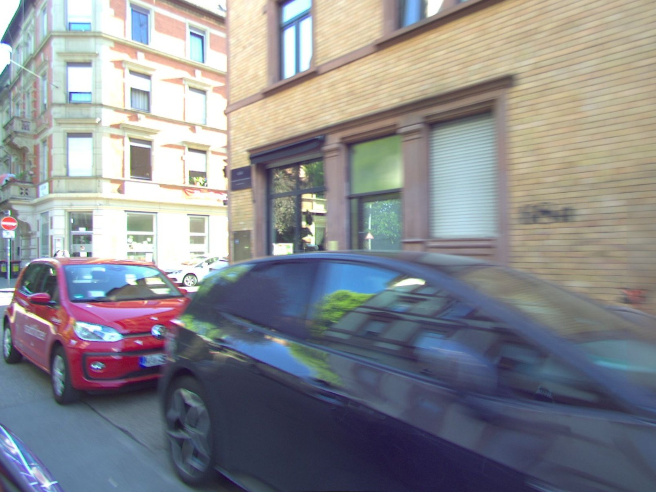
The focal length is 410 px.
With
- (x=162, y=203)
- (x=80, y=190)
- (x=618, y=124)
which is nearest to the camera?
(x=618, y=124)

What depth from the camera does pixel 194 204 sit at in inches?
915

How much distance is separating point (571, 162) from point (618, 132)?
0.55 meters

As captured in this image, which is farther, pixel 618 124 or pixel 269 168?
pixel 269 168

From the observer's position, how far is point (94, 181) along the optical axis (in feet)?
67.1

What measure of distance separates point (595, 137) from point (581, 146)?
0.17 metres

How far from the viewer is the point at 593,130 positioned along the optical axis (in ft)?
15.7

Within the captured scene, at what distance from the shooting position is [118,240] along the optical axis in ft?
68.5

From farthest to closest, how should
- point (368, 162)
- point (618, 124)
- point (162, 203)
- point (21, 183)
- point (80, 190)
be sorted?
point (21, 183)
point (162, 203)
point (80, 190)
point (368, 162)
point (618, 124)

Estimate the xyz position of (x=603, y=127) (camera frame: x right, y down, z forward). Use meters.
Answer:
(3.25, -1.36, 4.71)

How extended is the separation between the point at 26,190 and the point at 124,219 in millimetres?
6435

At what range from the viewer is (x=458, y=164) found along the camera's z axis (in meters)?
6.20

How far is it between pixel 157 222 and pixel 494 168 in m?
20.0

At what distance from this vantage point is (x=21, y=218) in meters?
22.5

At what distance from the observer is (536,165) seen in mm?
5232

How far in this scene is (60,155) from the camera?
20458mm

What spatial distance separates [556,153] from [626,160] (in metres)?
0.76

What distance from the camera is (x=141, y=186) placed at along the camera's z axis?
71.2 ft

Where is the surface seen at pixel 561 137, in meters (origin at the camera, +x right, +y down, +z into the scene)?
(2.92, -1.32, 5.02)

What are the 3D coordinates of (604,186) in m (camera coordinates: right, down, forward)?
(3.27, -0.68, 4.73)

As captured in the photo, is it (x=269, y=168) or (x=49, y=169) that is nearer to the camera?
(x=269, y=168)

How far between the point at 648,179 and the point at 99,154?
72.7 ft

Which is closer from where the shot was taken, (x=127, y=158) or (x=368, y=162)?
(x=368, y=162)
